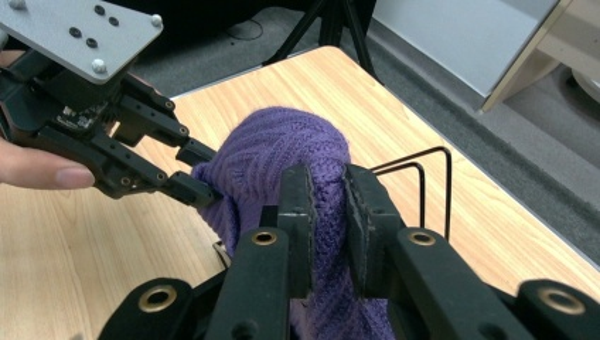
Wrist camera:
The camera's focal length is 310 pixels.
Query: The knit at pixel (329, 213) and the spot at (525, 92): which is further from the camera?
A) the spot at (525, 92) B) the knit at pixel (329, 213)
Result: A
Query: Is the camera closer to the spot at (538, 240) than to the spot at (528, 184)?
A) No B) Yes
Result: B
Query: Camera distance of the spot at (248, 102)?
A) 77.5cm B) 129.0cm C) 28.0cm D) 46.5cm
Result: D
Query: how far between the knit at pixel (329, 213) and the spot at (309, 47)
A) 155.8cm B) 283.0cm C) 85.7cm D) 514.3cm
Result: A
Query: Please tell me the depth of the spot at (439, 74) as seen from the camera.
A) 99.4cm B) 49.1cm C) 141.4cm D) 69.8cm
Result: C
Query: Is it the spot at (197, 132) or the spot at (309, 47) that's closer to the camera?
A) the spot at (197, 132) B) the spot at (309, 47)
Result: A
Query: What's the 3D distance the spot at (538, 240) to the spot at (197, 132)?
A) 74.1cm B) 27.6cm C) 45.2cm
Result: C
